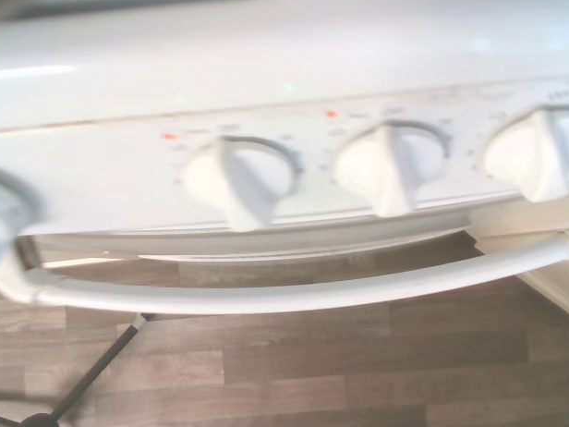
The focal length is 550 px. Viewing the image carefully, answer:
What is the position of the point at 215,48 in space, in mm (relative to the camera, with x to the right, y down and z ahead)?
(-25, -61, 205)

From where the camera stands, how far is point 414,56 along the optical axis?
21.0 cm

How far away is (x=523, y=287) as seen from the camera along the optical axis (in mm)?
1119

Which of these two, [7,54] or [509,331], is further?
[509,331]

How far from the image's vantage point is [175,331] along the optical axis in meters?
1.123

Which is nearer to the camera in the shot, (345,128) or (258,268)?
(345,128)

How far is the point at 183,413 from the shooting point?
1113 millimetres

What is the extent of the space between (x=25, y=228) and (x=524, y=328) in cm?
105.2

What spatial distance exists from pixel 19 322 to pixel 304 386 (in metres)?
0.592

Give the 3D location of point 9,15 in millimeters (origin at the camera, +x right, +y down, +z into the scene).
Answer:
(-100, -72, 205)

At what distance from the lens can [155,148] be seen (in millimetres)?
246

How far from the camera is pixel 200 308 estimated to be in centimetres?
34.4

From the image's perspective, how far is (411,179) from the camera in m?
0.254

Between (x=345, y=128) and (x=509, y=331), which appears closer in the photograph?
(x=345, y=128)

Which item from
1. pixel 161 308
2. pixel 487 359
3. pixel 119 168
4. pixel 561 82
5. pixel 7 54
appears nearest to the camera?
pixel 7 54

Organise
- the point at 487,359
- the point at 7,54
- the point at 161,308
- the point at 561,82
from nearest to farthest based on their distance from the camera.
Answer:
the point at 7,54, the point at 561,82, the point at 161,308, the point at 487,359

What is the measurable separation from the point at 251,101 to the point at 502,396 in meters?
1.071

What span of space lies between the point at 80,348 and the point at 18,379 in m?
0.139

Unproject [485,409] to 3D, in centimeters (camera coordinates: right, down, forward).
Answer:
(39.9, 39.0, 110.4)

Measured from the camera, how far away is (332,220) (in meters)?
0.316

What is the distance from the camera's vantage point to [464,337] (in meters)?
1.111

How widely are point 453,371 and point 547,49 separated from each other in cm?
100.0

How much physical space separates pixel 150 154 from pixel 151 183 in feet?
0.073
